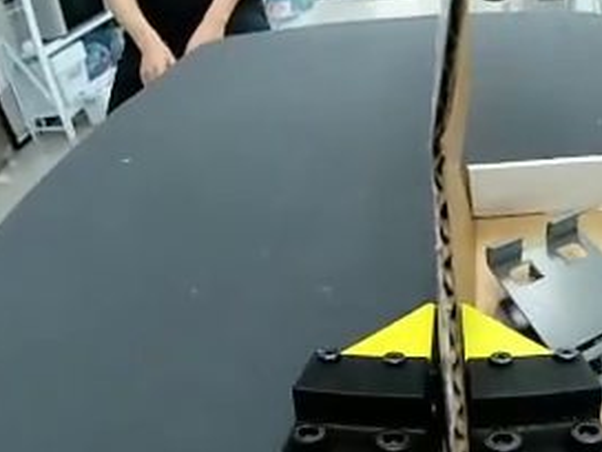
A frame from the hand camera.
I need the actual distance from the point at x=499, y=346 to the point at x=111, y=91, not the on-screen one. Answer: 1.198 meters
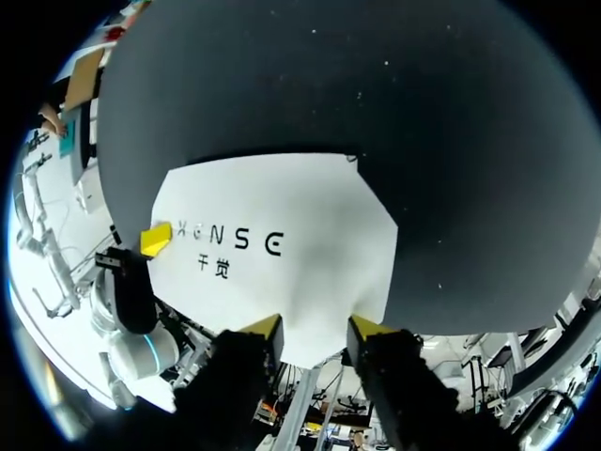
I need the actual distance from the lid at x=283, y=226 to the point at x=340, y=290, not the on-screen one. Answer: 0.057 meters
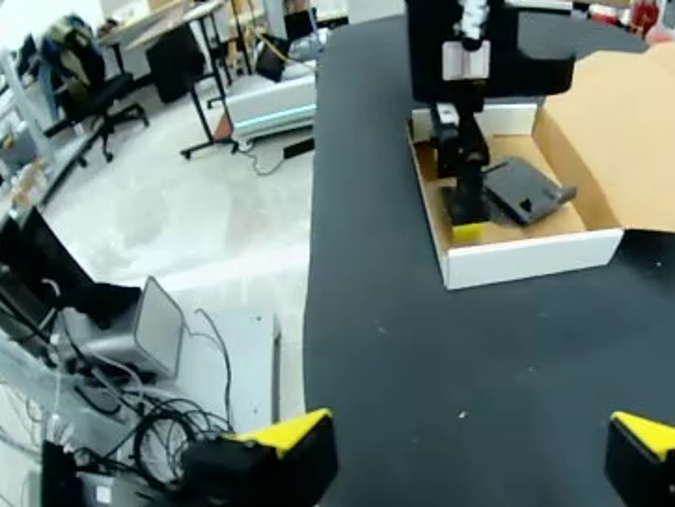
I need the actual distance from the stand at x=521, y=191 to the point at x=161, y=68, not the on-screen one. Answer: 3.085 meters
